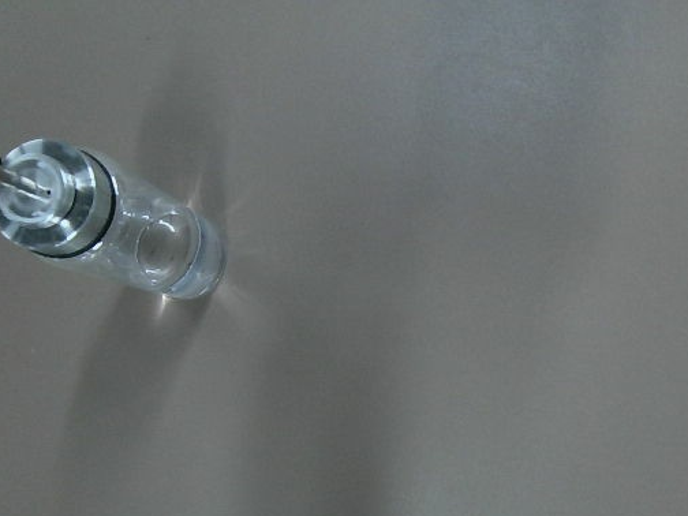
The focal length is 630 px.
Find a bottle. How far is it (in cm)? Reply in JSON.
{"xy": [67, 204], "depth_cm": 27.7}
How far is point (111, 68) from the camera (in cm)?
45.4
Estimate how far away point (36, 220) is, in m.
0.276
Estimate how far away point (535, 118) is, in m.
0.432
